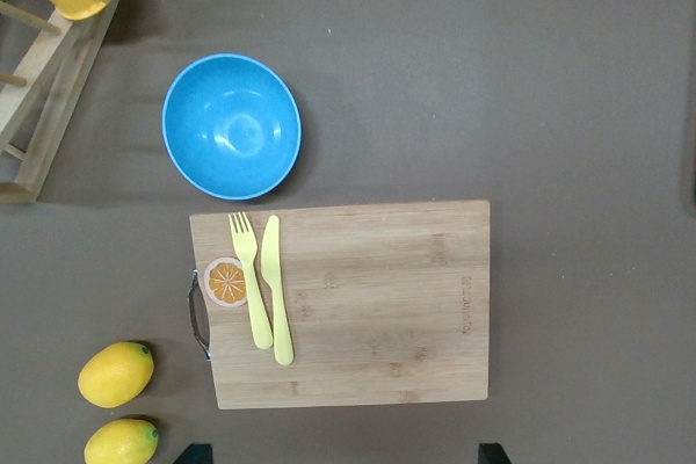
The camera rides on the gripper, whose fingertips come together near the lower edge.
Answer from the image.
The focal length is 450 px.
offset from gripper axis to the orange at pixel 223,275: left by 0.161 meters / up by 0.041 meters
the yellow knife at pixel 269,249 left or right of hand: left
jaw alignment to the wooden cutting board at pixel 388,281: right by 0.024 meters / up by 0.034 meters
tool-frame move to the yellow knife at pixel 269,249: left by 0.107 meters / up by 0.070 meters / forward by 0.341 meters
